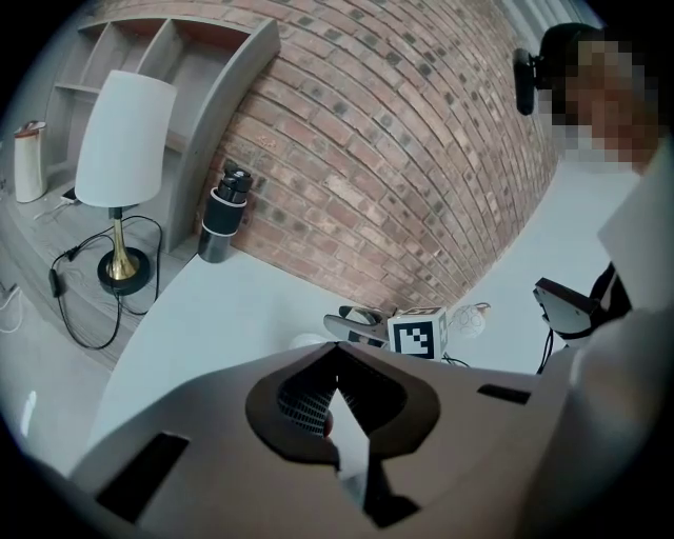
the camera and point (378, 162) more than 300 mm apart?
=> Yes.
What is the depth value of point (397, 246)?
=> ~583 mm.
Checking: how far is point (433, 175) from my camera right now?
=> ~440 mm.
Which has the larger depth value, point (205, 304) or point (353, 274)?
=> Point (353, 274).
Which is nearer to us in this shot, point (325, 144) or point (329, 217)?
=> Point (325, 144).
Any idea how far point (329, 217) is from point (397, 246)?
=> ~287 mm.
